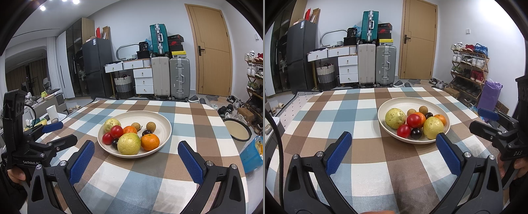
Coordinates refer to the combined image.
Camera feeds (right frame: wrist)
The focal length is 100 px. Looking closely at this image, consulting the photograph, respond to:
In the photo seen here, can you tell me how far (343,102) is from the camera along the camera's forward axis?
34.5 centimetres

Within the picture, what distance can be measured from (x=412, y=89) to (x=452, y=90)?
51.54 inches

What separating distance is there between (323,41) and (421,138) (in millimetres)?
2376

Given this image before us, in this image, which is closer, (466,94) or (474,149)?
(474,149)

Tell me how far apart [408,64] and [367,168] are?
7.750ft

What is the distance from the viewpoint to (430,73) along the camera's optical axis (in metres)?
2.488

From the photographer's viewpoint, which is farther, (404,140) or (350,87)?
(350,87)

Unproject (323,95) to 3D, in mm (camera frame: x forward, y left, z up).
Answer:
(382, 320, 34)

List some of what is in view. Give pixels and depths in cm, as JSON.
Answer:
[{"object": "cream plate", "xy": [396, 102], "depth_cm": 33.2}, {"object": "shoe rack", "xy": [468, 65], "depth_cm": 116.1}]

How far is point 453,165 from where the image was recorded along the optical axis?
0.185 feet

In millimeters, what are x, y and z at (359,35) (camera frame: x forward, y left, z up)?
(1442, 606, 1212)

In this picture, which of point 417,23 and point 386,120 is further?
point 417,23

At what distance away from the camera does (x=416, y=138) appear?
20.9cm

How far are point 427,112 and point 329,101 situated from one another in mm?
352

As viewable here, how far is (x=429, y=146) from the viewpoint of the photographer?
0.200 metres

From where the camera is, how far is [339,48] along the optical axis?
1317 mm

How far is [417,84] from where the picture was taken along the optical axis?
82.39 inches

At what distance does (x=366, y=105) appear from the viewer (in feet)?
1.106
